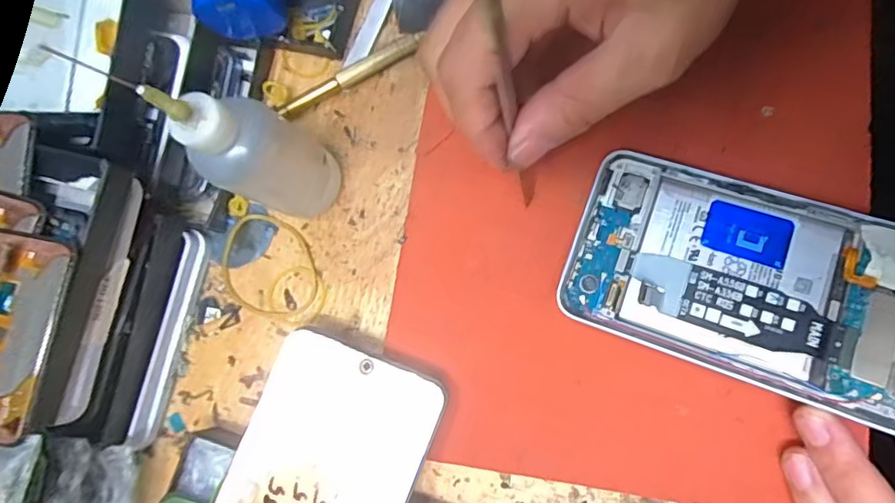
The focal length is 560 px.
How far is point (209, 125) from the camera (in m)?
0.20
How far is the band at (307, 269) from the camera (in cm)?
26.8
